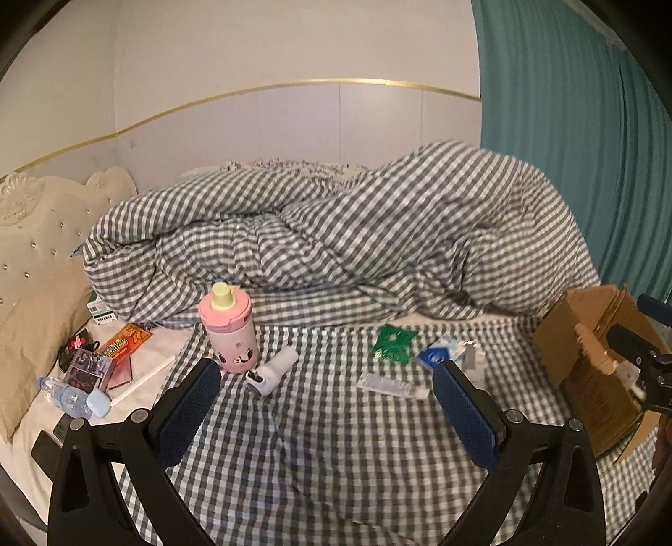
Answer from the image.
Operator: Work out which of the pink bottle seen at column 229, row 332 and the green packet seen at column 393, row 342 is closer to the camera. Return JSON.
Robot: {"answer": "pink bottle"}
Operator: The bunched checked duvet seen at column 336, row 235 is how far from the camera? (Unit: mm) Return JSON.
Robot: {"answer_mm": 407}
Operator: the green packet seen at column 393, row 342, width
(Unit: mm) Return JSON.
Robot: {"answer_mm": 65}
